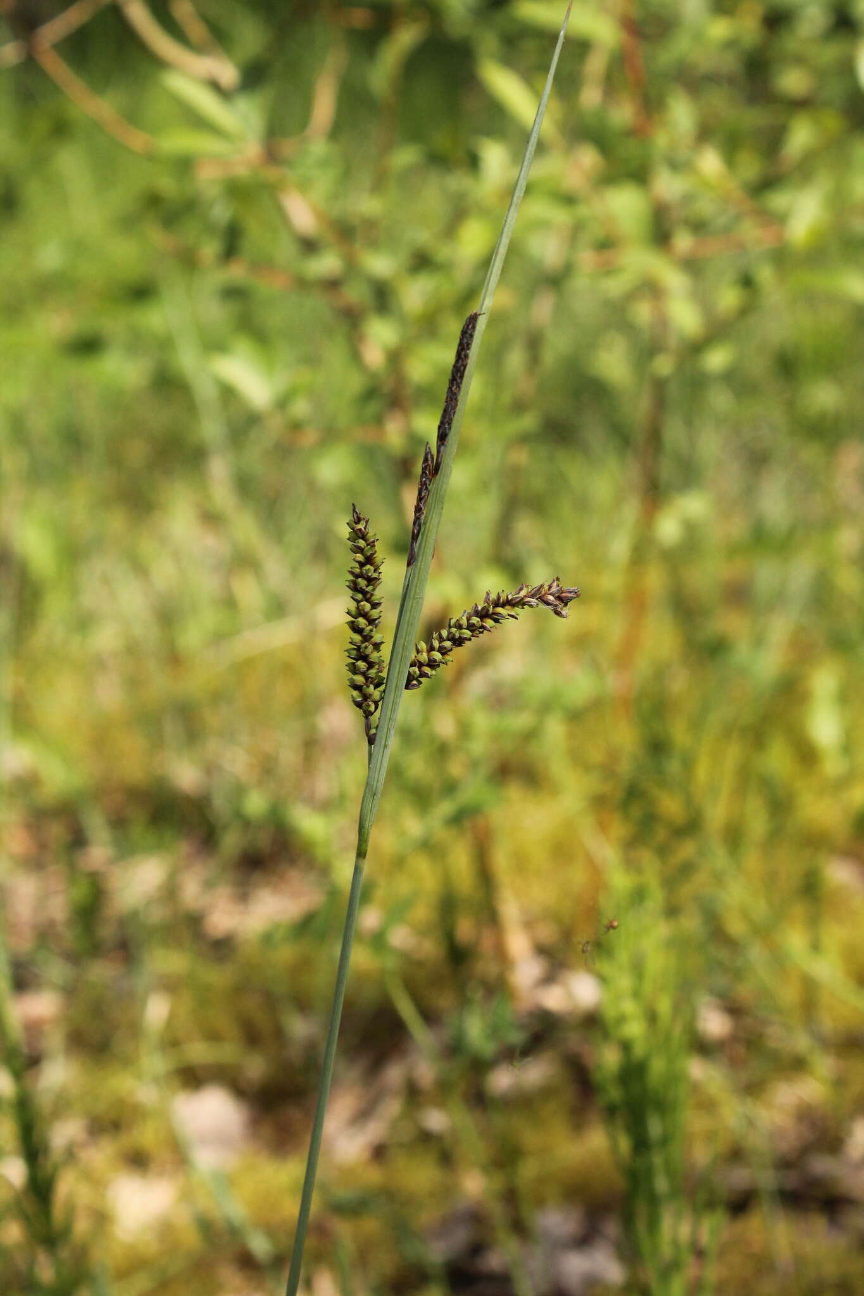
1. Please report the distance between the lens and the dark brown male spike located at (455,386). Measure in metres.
Looks like 0.170 metres.
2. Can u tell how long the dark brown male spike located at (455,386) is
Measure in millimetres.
I'd guess 19 millimetres.
